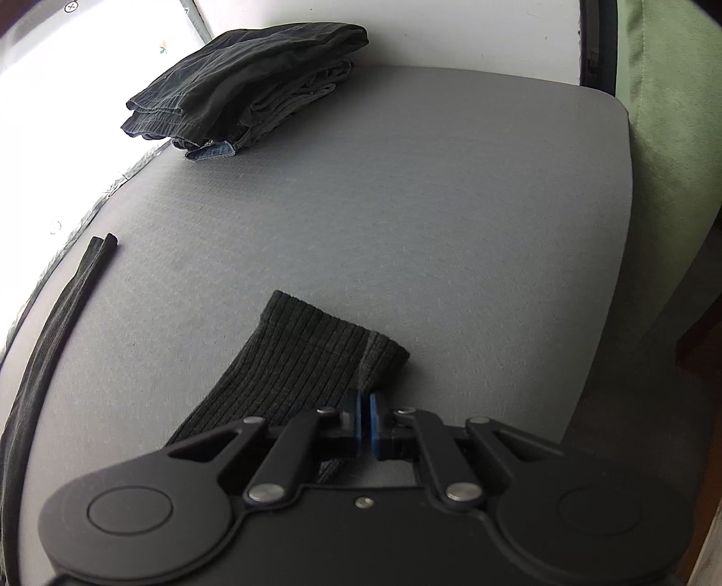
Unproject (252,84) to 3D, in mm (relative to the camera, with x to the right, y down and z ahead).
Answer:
(-130, -252, 293)

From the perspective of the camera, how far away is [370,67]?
17.58 inches

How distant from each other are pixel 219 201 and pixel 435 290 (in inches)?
10.18

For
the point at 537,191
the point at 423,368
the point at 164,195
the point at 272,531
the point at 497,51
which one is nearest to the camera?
the point at 272,531

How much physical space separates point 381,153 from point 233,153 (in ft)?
0.695

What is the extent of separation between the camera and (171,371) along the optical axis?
21.2cm

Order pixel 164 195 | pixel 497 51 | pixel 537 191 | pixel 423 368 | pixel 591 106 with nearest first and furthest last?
pixel 423 368, pixel 537 191, pixel 591 106, pixel 497 51, pixel 164 195

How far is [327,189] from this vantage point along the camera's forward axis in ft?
0.907

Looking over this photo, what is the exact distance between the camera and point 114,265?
1.078 ft

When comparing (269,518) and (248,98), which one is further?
(248,98)

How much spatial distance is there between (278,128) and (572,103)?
0.372m

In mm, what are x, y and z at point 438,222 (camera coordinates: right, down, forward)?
(49, -62, 224)

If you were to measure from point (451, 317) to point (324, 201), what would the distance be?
151 mm

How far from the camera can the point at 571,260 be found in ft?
0.598

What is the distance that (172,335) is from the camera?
0.760 feet

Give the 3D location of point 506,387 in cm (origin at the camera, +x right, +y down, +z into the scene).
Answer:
(6.8, 3.8, 15.4)

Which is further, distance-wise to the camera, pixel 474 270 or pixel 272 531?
pixel 474 270

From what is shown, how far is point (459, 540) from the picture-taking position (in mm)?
43

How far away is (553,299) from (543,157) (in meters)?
0.149

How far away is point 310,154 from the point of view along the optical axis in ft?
1.050

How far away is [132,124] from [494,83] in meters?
0.502

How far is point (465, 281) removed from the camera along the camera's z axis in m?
0.194

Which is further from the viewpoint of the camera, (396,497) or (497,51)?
(497,51)
